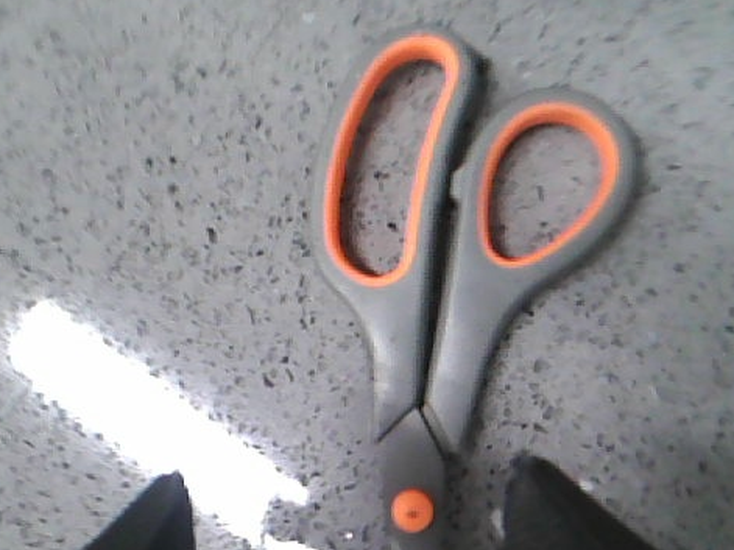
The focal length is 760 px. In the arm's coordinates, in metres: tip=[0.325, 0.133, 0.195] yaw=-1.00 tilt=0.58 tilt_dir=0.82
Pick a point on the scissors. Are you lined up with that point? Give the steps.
Scissors: pixel (434, 315)
Going straight down, the gripper lands at: (403, 502)
Gap right in the picture ≈ 0.010 m
Gap up in the picture ≈ 0.045 m
Picture right, in the arm's axes = (cos(yaw), sin(yaw)) = (cos(-1.00), sin(-1.00)) = (0.540, -0.841)
Picture up, in the arm's axes = (-sin(yaw), cos(yaw)) = (0.841, 0.540)
Move = gap right * picture right + gap up * picture up = 0.010 * (0.540, -0.841) + 0.045 * (0.841, 0.540) = (0.043, 0.016) m
Goal = tip + move = (0.325, 0.133) + (0.043, 0.016) = (0.368, 0.149) m
Distance to move = sqrt(0.043^2 + 0.016^2) = 0.046 m
Lined up (within 0.02 m)? 0.046 >= 0.02, so no
